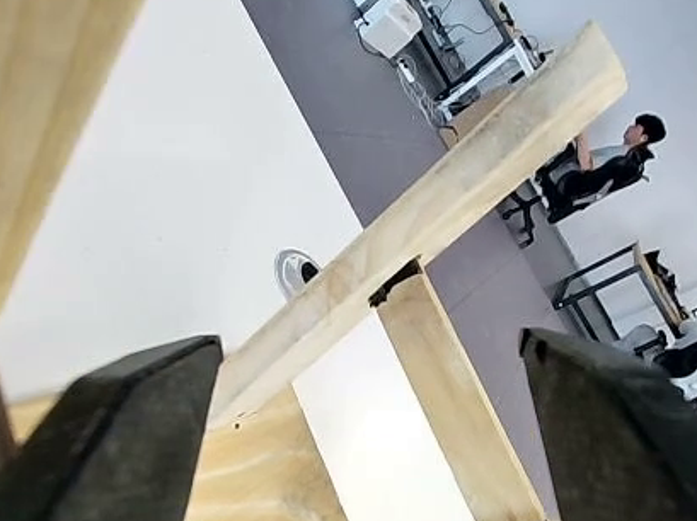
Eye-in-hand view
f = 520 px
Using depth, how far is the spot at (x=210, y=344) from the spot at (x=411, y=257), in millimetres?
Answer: 89 millimetres
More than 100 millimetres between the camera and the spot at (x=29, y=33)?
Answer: No
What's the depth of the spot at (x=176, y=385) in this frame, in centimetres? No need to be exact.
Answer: 8 centimetres
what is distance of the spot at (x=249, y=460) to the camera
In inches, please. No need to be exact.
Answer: 10 inches
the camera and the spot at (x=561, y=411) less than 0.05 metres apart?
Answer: No
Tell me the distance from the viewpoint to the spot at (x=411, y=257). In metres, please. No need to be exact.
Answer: 0.17 metres
